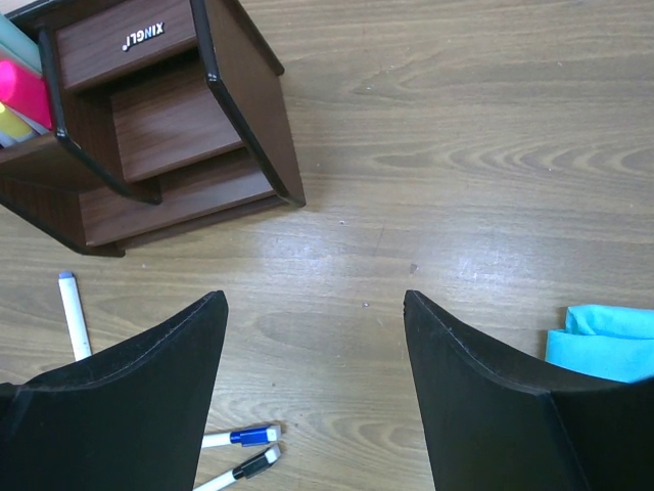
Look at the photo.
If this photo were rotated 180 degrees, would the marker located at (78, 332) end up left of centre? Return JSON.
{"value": "no"}

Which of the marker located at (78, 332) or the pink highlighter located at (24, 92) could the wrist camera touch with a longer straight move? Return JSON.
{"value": "the marker"}

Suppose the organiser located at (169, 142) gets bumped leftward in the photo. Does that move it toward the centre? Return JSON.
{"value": "no"}

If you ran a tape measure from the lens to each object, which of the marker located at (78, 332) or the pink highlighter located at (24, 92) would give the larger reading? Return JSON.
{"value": "the marker"}

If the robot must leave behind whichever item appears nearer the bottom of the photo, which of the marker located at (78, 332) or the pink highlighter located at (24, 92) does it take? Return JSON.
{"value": "the pink highlighter"}

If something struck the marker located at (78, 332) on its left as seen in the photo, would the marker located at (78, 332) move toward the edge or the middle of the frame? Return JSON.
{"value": "the middle"}

